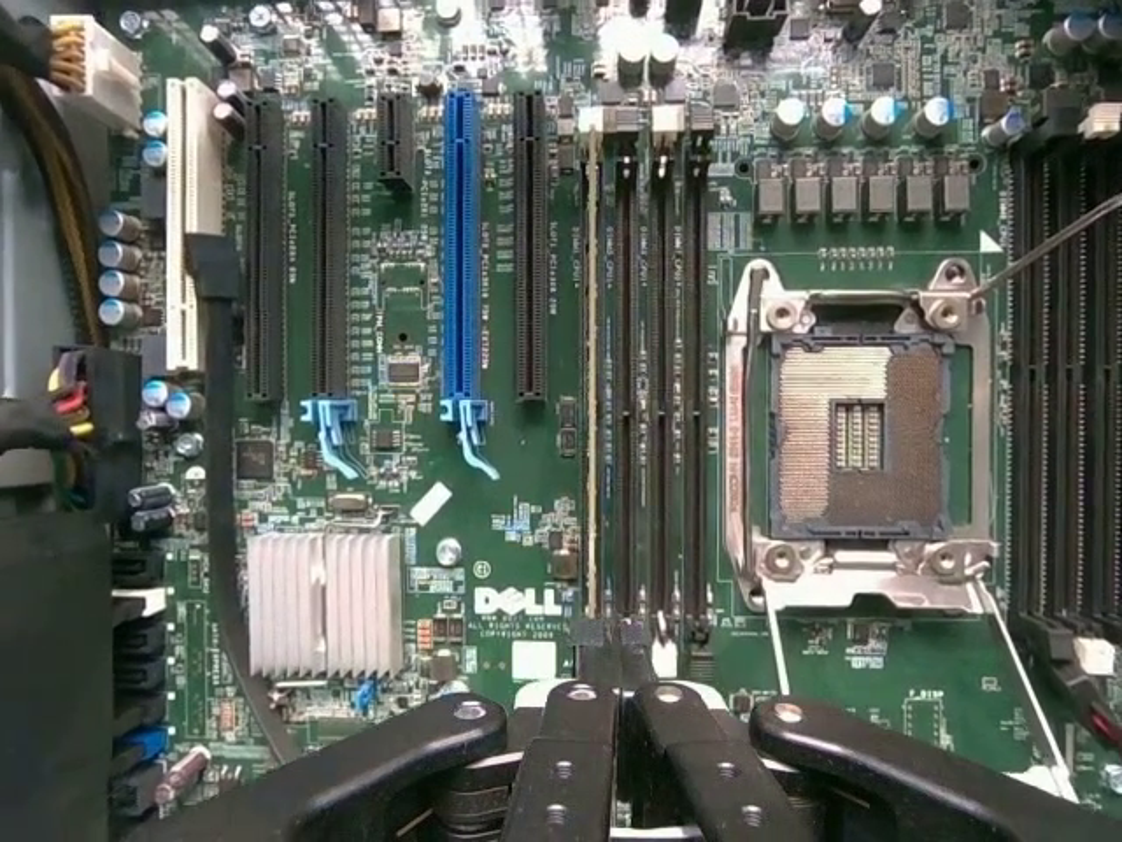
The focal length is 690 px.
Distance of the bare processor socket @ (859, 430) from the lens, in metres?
It's 0.20 metres away.
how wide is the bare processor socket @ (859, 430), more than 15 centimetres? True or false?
false
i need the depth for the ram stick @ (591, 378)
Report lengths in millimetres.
It's 179 millimetres away.
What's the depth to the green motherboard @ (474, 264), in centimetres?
The depth is 21 centimetres.
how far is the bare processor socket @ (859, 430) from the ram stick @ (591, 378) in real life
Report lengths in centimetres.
Just about 8 centimetres.
